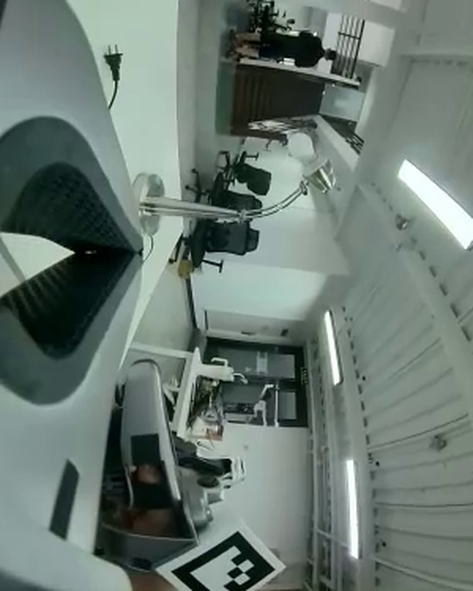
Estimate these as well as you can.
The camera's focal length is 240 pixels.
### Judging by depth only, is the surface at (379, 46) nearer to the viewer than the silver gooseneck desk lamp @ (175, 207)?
nope

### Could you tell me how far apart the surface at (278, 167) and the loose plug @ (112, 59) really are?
590 centimeters

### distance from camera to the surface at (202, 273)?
404 centimeters

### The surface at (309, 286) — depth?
396 centimeters

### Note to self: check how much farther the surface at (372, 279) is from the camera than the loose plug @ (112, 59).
296 centimeters

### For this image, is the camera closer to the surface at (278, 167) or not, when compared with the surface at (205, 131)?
nope

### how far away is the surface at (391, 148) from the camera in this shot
255 centimeters

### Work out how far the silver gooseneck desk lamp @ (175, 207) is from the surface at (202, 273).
355 centimeters

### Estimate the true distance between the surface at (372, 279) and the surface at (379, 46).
457 centimeters

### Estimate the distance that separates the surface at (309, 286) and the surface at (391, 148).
253 centimeters

